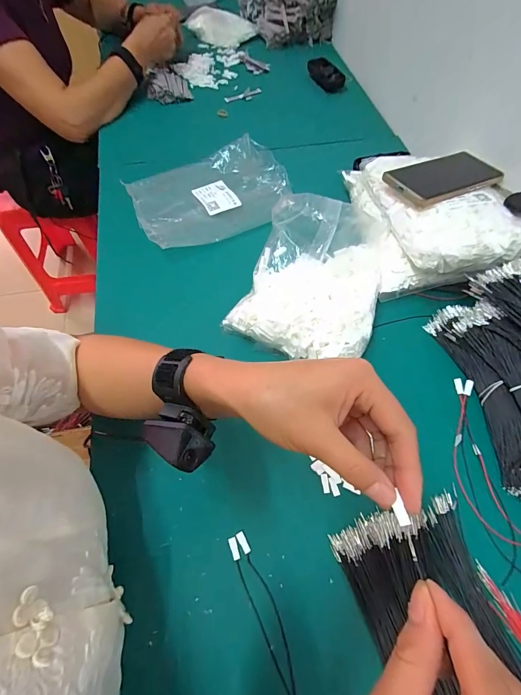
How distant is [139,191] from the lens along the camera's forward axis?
527mm

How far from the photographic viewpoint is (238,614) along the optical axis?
304 millimetres

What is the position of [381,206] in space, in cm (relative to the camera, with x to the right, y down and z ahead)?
(17.5, -20.5, 46.2)

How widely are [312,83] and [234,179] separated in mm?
444

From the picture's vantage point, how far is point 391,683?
146 mm

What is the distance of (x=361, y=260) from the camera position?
452mm

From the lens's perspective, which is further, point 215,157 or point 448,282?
point 215,157

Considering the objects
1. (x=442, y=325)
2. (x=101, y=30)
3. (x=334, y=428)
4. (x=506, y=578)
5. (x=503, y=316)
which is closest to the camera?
(x=334, y=428)

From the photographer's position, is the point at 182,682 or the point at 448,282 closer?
the point at 182,682

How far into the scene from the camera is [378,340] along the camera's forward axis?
0.444 m

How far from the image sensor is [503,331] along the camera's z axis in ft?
1.233

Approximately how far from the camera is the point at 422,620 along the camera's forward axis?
0.156 m

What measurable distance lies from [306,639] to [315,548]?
0.232ft

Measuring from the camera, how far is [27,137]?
0.728 meters

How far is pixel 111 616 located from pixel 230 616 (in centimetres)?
11.4

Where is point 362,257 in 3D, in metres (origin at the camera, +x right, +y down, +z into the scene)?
(0.146, -0.129, 0.457)

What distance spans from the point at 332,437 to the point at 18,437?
21.8cm

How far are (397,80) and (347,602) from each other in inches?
60.74

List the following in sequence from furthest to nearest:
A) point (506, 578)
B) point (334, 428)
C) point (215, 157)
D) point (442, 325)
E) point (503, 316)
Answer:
point (215, 157) > point (442, 325) > point (503, 316) > point (506, 578) > point (334, 428)

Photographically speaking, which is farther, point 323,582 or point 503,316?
point 503,316

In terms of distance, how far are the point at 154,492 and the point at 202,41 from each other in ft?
3.402

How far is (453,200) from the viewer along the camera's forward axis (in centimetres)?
41.8

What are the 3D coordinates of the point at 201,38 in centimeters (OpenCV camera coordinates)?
(-14.9, -78.5, 80.5)
